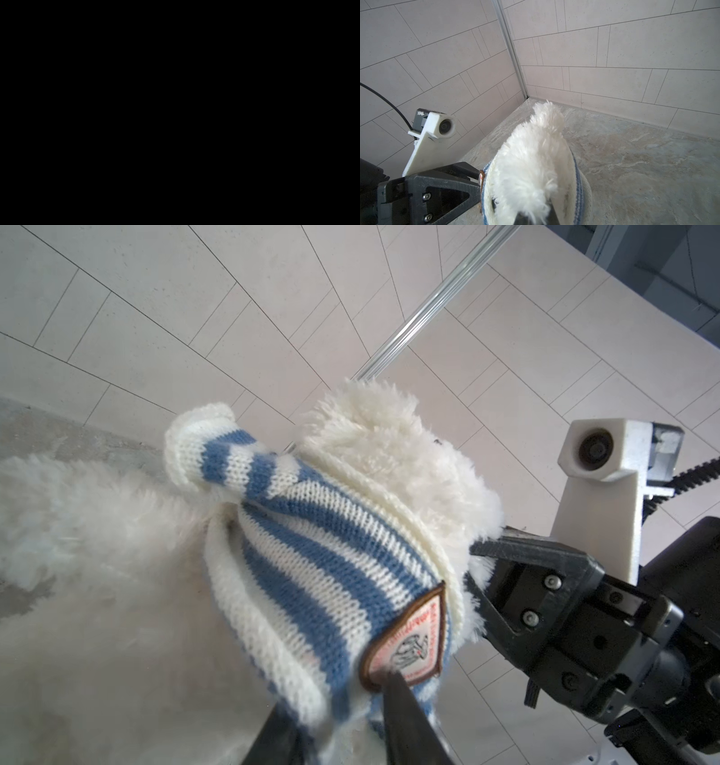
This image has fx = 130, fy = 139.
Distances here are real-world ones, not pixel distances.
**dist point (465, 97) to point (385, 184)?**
0.573 m.

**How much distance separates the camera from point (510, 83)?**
0.813 m.

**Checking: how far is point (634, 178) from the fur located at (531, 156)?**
0.446 m.

